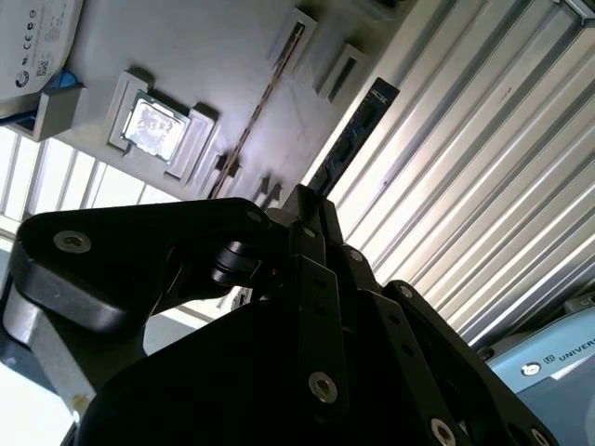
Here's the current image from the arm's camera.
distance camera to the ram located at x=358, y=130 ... 14 centimeters.
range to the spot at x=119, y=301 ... 7 centimeters.
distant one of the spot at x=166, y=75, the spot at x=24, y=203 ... The spot at x=24, y=203.
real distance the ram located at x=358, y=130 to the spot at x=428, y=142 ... 15 centimeters.
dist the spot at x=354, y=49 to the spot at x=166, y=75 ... 12 centimeters.
